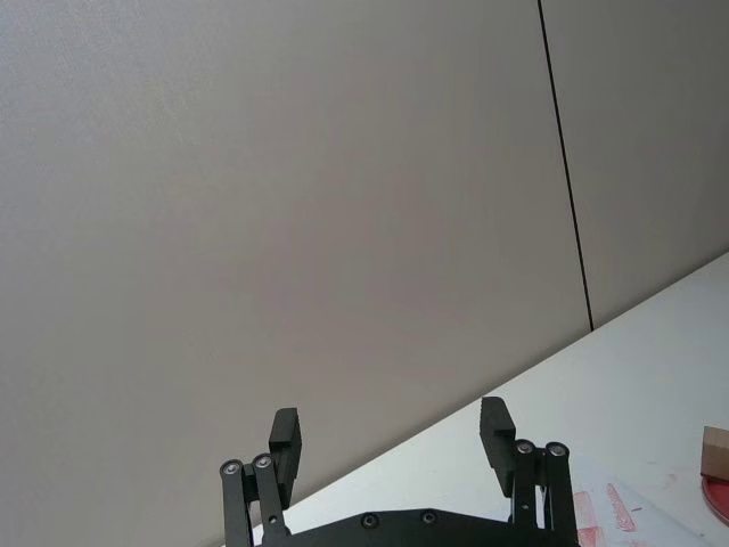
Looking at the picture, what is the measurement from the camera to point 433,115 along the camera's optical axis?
42.8cm

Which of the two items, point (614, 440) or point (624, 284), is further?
point (624, 284)

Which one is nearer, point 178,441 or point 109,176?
point 109,176

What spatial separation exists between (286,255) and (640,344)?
34.9cm

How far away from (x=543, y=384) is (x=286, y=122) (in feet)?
1.064

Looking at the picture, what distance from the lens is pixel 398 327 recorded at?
447mm

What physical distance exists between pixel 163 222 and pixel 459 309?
0.299 meters

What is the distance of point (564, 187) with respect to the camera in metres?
0.519

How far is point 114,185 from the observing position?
0.323 m

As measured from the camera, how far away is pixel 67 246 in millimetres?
316

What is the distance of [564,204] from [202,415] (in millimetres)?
448

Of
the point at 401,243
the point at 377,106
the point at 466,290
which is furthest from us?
the point at 466,290

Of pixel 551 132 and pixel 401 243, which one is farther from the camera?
pixel 551 132

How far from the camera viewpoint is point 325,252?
1.316 ft

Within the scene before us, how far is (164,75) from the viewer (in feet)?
1.070

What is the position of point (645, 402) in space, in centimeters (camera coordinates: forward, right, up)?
(36.6, 23.3, -10.5)

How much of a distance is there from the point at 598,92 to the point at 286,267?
0.420m

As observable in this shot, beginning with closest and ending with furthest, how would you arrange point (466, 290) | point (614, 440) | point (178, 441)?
1. point (614, 440)
2. point (178, 441)
3. point (466, 290)

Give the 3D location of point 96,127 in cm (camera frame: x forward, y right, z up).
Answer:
(31.3, -18.8, 10.5)

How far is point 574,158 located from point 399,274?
263 millimetres

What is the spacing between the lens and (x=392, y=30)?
1.302 ft

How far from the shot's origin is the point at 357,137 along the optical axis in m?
0.398

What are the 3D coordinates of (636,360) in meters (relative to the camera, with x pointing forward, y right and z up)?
(0.412, 0.253, -0.079)
